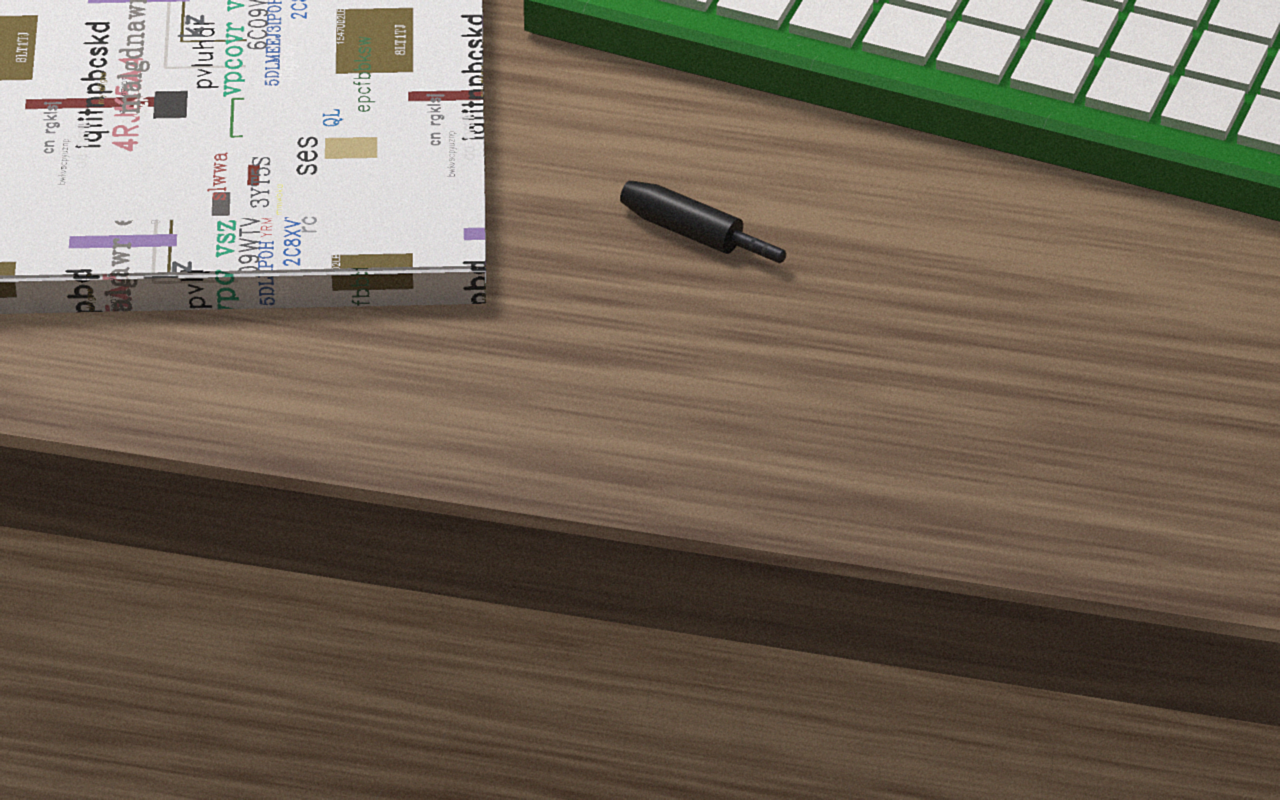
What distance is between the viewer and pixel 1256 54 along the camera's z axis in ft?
4.063

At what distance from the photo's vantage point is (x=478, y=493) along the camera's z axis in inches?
45.28

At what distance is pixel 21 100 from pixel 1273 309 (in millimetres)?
305

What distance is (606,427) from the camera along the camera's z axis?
1166mm

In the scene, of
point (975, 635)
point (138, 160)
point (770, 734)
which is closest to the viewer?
point (975, 635)

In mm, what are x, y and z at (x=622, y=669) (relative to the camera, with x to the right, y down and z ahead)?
(-7, 115, 2172)

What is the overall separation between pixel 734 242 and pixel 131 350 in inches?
5.67

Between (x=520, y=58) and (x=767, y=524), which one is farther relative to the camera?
(x=520, y=58)

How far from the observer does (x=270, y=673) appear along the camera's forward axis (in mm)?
2171

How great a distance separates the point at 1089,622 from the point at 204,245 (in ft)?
0.751

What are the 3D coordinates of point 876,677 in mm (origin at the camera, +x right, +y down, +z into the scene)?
(100, 118, 2168)

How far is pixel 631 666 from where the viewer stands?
2.173m

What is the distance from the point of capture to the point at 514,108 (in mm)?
1250

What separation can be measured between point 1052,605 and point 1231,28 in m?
0.189

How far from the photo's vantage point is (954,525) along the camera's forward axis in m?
1.142

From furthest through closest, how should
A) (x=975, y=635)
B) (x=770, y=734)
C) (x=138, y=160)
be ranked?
(x=770, y=734), (x=138, y=160), (x=975, y=635)

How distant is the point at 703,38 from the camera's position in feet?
4.100

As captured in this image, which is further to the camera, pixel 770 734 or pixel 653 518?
pixel 770 734

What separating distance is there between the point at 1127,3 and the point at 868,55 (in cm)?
6.8

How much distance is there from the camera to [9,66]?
1.245 metres

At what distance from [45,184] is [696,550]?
0.623 ft

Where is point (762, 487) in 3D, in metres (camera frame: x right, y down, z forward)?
(0.028, 0.020, 1.152)

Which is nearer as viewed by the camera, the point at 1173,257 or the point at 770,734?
the point at 1173,257
